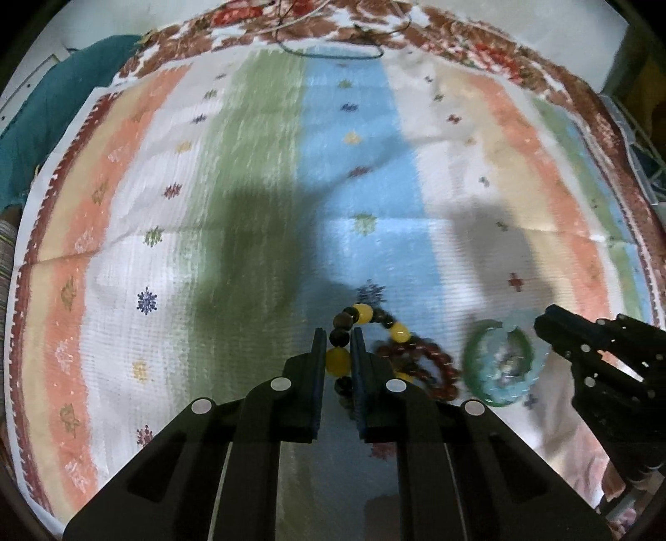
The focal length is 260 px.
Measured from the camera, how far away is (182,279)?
179mm

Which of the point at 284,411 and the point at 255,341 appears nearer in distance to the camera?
the point at 284,411

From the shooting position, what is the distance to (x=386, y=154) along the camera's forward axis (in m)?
0.236

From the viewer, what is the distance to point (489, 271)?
20.0 centimetres

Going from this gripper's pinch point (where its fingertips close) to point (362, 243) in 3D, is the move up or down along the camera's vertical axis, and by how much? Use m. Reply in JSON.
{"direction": "up", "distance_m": 0.060}

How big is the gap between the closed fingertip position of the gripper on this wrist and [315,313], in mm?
54

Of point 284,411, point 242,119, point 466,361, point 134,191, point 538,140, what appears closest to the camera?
point 284,411

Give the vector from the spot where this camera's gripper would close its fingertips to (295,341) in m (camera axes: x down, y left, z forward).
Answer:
(0.012, 0.029, 0.043)

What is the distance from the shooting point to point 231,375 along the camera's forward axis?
6.26 inches

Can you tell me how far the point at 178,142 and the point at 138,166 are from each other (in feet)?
0.191

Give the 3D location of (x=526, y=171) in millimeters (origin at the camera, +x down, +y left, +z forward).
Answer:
(-140, -257, 257)

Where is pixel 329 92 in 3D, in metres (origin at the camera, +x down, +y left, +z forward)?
(-0.236, 0.011, 0.271)

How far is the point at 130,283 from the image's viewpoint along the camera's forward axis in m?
0.171

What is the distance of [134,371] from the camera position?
0.147 m

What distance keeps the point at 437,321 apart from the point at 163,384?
0.217m

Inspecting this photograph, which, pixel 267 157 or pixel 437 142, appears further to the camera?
pixel 437 142

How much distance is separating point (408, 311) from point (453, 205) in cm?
11.5

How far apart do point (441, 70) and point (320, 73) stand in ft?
0.761

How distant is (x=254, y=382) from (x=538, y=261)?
286 millimetres

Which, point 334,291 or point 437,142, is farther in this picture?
point 437,142

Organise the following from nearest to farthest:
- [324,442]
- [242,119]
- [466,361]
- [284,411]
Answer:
[284,411] < [324,442] < [466,361] < [242,119]

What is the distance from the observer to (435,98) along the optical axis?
0.944ft

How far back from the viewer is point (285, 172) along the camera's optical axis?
221 millimetres

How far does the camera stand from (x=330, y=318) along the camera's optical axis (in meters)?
0.182

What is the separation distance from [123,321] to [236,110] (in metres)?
0.263

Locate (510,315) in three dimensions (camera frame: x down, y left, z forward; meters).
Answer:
(0.036, -0.153, 0.188)

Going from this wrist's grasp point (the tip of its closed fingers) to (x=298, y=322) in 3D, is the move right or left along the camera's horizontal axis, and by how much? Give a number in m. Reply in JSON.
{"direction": "left", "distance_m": 0.027}
